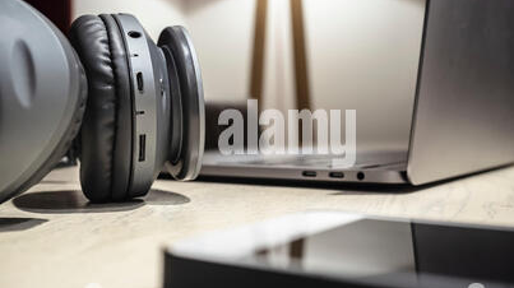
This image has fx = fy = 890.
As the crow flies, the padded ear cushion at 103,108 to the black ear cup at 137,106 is 13 millimeters.
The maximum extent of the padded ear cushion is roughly 76 millimeters.
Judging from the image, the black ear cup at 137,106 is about 76 millimeters long.
